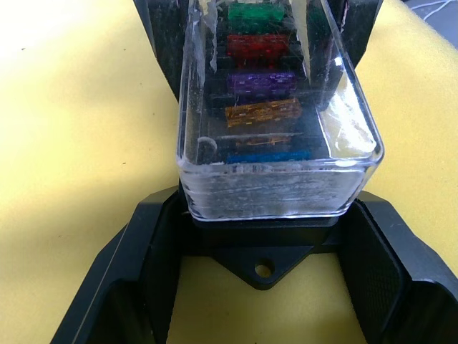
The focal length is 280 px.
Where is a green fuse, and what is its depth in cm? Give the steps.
Position in the image: (248, 18)
Endpoints: (228, 18), (282, 18)
Apparent size = 282 − 228 = 54 px
Physical size ≈ 1.7 cm
Distance = focal length × physical size ÷ apparent size = 280 × 1.7 ÷ 54 = 8.8 cm
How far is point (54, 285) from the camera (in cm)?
8.7
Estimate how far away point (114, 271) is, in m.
0.06
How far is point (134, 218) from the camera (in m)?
0.07
